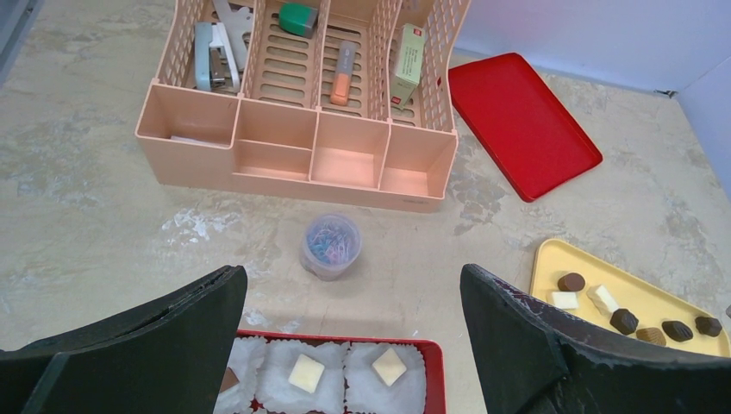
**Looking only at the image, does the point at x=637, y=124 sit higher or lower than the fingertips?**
The point at x=637, y=124 is higher in the image.

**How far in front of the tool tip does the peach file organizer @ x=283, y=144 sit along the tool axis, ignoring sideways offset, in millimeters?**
263 mm.

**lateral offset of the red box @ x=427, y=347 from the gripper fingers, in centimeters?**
Around 6.4 cm to the right.

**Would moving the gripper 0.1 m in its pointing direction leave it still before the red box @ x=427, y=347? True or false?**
False.

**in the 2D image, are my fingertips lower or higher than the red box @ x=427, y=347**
The fingertips are higher in the 2D image.

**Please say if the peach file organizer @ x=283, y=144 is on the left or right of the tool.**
Left, no doubt.

